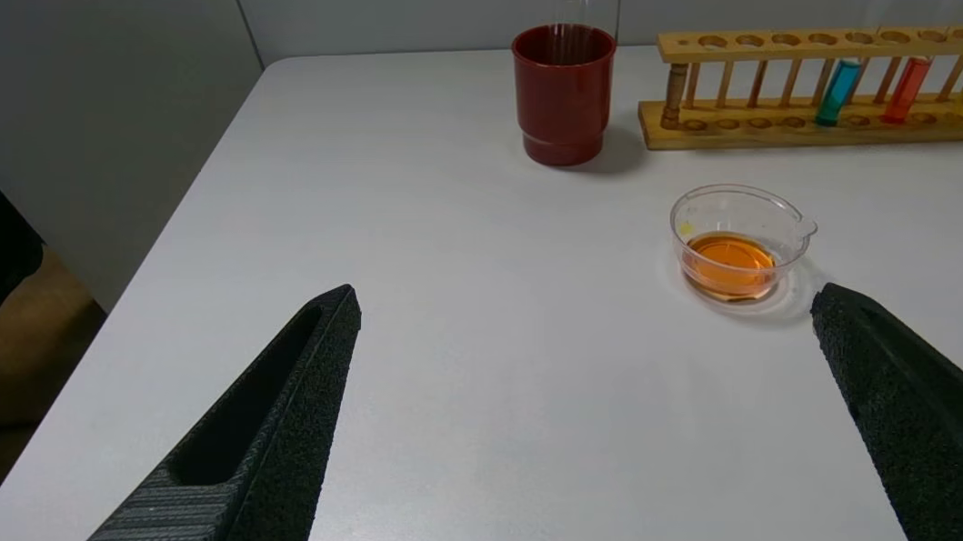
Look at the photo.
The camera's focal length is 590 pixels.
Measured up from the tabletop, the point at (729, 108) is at 1.6 centimetres.
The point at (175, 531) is 21.4 centimetres above the tabletop.
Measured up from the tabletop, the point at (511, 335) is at 0.0 centimetres.
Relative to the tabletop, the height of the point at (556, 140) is 2.4 centimetres.
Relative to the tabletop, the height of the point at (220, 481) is 21.2 centimetres.
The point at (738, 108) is 1.6 centimetres above the tabletop.
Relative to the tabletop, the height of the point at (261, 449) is 21.0 centimetres.
